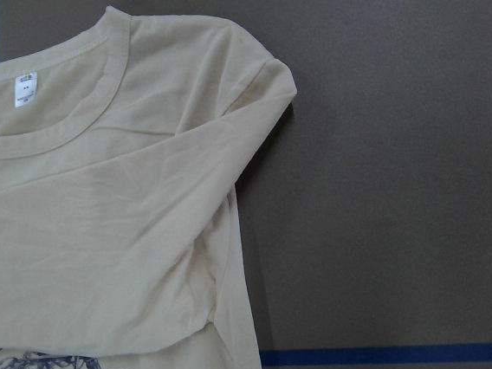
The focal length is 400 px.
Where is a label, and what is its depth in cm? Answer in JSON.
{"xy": [25, 82], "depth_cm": 31.2}
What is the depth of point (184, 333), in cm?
24.3
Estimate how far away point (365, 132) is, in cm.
24.5
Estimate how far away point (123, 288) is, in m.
0.270
